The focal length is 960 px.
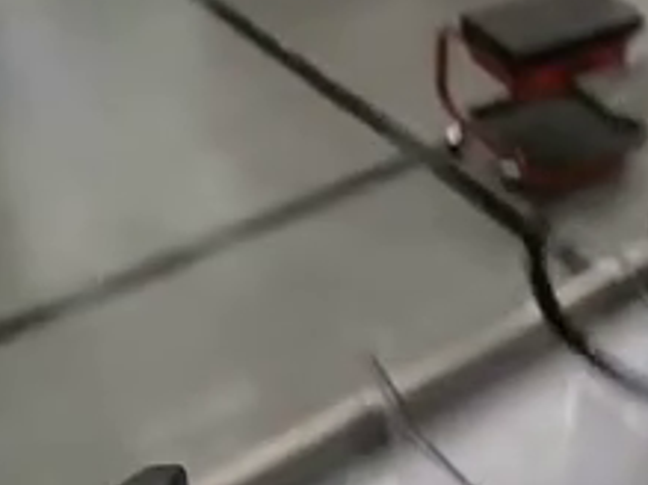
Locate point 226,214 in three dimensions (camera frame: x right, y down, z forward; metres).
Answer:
(-0.222, -0.061, 2.333)

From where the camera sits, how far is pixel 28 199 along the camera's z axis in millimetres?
2431

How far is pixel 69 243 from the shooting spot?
227.8 centimetres

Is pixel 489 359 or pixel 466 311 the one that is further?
pixel 466 311

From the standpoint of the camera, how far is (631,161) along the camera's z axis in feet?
7.924

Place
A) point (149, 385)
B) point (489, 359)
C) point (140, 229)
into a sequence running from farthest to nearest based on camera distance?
point (140, 229) → point (149, 385) → point (489, 359)

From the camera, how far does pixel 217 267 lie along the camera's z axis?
2175 millimetres

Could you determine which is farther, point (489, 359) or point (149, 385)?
point (149, 385)

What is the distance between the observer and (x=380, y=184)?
2401 mm

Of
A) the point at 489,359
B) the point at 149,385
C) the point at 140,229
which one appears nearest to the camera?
the point at 489,359

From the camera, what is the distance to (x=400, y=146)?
8.295 ft

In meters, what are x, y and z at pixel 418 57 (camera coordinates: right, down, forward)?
(0.292, -0.545, 2.919)

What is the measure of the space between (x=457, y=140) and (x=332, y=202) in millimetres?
411

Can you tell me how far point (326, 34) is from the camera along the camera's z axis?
3.067m

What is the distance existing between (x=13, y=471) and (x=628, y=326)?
1.371 metres

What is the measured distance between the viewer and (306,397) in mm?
1828

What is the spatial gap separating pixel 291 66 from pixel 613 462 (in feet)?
8.044

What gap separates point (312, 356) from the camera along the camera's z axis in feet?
6.301

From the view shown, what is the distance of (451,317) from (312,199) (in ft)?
1.779

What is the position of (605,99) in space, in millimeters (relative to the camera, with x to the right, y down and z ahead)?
(792, -401, 2671)

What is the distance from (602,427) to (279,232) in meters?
1.719

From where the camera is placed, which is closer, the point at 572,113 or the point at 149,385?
the point at 149,385

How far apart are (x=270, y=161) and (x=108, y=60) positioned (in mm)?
749
